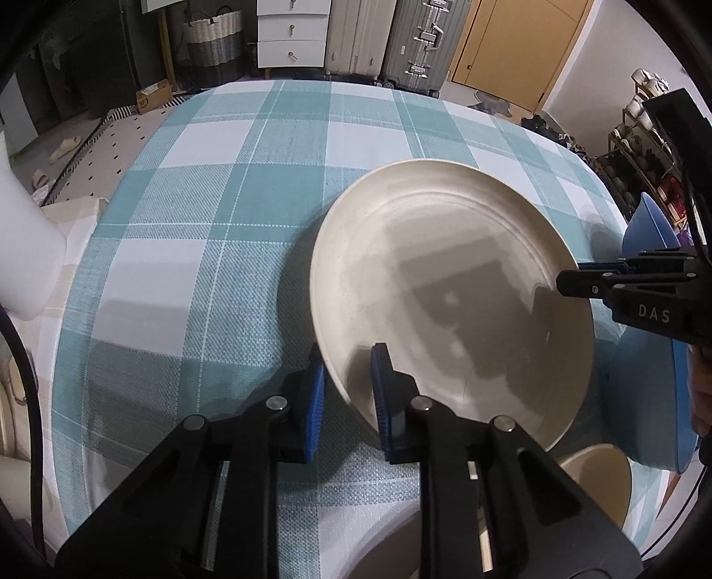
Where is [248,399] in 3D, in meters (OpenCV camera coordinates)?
(-0.056, 0.069, 0.134)

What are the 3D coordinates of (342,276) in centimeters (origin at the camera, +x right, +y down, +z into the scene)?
(-0.4, 0.0, 16.2)

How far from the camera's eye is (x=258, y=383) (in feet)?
0.457

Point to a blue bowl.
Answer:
[649,227]

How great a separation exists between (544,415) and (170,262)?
0.886 ft

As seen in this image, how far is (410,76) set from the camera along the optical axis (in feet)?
4.132

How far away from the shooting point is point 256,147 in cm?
23.2

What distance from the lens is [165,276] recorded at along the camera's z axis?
0.524 feet

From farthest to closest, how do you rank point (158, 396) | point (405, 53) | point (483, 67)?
point (483, 67) > point (405, 53) > point (158, 396)

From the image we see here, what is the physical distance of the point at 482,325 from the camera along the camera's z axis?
0.543 ft

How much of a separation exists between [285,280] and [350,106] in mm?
249

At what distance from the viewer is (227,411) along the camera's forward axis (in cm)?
12.9

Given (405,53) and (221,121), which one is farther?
(405,53)

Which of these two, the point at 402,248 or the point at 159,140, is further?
the point at 159,140

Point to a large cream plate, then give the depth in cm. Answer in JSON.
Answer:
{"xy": [450, 285], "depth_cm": 17.6}

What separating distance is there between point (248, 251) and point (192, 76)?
1966 millimetres

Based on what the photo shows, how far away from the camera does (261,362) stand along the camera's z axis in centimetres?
14.5

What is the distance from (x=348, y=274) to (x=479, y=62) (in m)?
2.595

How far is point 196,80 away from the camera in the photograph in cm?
123.2
